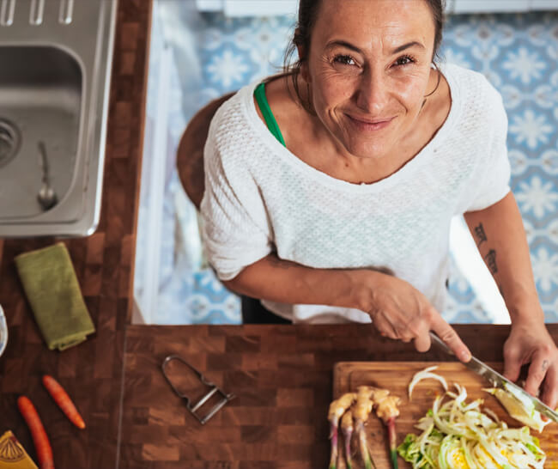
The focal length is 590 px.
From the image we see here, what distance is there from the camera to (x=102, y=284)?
48.2 inches

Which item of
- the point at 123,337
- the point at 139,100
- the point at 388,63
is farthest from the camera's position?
the point at 139,100

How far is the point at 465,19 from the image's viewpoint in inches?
109

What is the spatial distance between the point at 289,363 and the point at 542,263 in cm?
157

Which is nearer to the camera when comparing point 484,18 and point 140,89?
point 140,89

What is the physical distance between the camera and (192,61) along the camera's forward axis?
7.88ft

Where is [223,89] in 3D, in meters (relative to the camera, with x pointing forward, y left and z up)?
(2.69, 0.25, 0.66)

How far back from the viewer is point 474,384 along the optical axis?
1065 mm

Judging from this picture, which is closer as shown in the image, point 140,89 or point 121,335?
point 121,335

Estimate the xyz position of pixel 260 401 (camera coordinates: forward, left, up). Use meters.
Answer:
(1.10, 0.03, -0.31)

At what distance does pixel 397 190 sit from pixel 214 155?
341 millimetres

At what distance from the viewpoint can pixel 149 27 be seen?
4.88 feet

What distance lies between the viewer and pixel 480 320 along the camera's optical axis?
2.24 metres

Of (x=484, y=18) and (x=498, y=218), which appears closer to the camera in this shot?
(x=498, y=218)

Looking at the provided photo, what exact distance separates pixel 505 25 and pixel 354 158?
6.80 ft

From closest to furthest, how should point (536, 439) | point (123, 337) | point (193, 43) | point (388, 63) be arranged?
point (388, 63)
point (536, 439)
point (123, 337)
point (193, 43)

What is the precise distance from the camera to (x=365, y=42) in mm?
785

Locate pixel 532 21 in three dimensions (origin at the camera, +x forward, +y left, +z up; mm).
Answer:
(2732, -1174, 987)

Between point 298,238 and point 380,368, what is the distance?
297 millimetres

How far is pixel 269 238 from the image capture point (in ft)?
3.98

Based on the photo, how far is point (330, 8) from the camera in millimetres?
797

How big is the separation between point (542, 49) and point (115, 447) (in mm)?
2497

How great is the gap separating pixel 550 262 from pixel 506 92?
0.78 m
